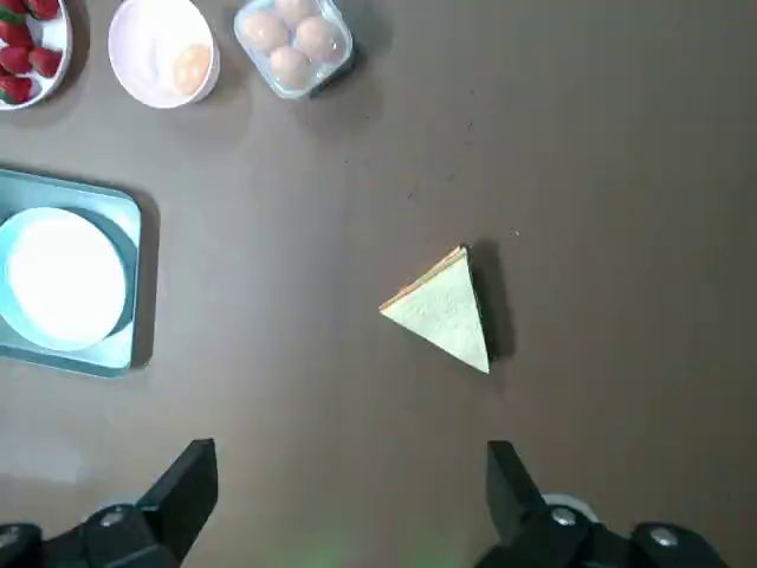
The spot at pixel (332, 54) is 46 millimeters above the table.
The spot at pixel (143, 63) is 31 millimeters above the table.
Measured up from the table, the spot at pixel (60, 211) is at 33 millimeters.
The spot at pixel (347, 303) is 0 millimeters above the table.
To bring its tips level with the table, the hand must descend 413 millimeters.
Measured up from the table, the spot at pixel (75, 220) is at 27 millimeters.
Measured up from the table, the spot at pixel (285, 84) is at 45 millimeters.
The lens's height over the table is 553 millimeters.
